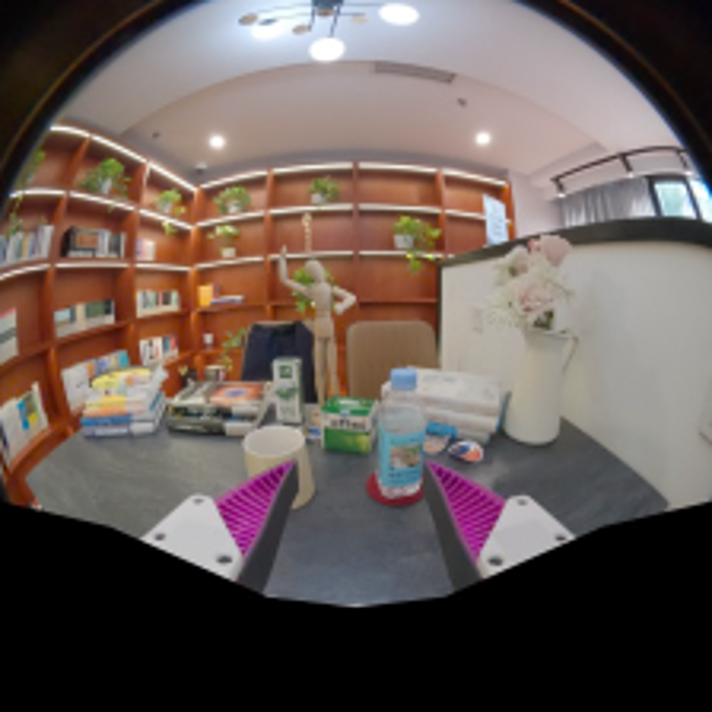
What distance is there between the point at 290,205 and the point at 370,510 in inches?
105.42

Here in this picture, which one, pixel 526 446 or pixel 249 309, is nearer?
pixel 526 446

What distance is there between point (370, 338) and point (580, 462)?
930mm

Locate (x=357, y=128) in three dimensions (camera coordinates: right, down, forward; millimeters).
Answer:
(-1, -1873, 1724)

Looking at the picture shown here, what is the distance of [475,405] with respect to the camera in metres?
0.457

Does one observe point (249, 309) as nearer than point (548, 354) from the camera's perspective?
No

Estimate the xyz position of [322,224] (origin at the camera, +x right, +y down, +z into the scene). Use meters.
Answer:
(-0.330, -1.225, 2.398)

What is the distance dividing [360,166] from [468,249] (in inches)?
52.05

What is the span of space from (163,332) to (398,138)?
277.8 cm

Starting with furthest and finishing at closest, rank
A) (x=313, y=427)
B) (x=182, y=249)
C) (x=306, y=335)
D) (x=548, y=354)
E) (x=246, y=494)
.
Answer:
(x=182, y=249)
(x=306, y=335)
(x=313, y=427)
(x=548, y=354)
(x=246, y=494)

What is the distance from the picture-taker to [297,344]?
112.5 cm

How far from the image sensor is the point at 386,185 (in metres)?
2.333

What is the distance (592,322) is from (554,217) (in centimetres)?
281.6

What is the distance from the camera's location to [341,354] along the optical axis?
2.614 metres

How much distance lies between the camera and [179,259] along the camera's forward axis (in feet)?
7.513

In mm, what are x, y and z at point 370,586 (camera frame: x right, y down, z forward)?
(12, 226, 197)

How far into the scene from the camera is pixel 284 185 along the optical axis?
2.288 m

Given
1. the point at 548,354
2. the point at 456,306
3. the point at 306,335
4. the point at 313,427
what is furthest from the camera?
the point at 456,306

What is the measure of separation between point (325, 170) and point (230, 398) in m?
2.435

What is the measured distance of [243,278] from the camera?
2487 mm

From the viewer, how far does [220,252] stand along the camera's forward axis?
94.99 inches

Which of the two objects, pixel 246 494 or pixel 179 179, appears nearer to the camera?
pixel 246 494

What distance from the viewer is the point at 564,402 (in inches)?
19.79
